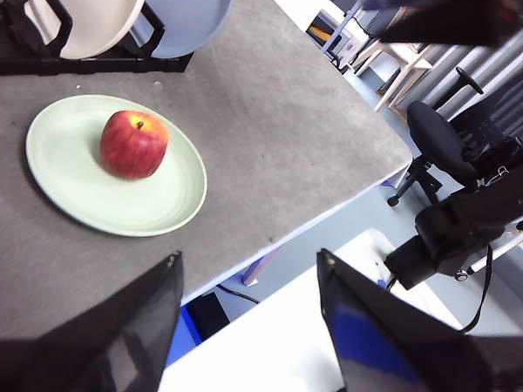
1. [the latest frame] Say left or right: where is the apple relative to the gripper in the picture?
left
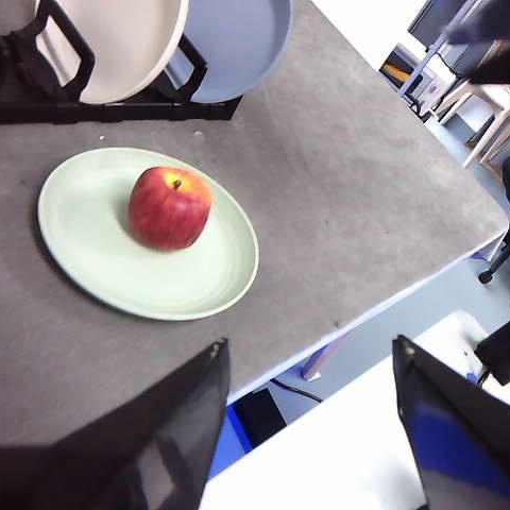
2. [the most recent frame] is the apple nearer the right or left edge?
left
